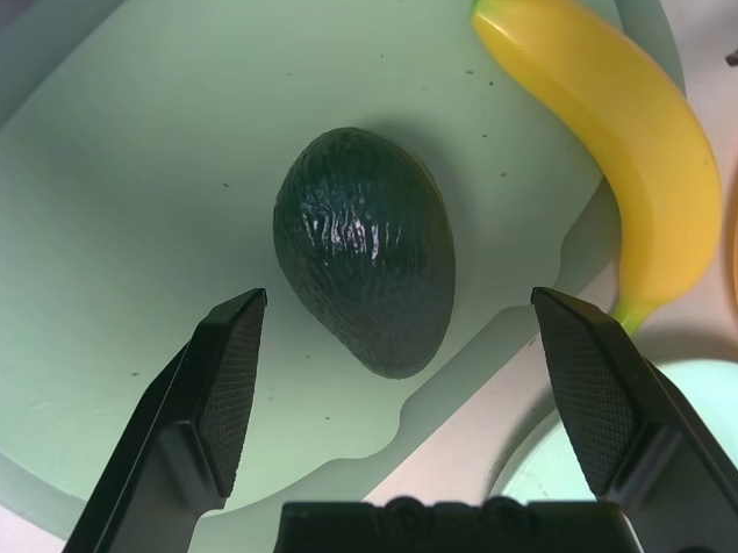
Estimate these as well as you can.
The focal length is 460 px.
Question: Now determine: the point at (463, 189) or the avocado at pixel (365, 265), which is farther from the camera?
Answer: the point at (463, 189)

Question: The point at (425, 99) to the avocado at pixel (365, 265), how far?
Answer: 76 millimeters

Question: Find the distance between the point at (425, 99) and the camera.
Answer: 174 millimeters

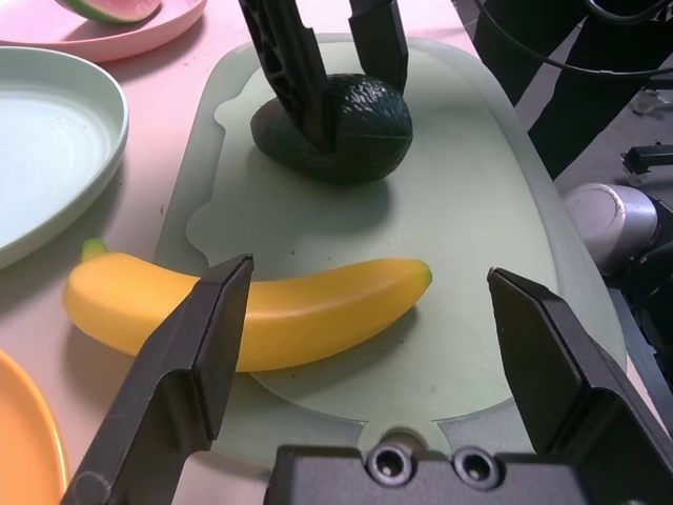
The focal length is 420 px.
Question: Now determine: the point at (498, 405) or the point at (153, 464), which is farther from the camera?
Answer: the point at (498, 405)

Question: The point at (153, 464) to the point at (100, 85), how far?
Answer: 251 millimeters

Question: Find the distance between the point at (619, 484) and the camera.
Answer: 73 millimeters

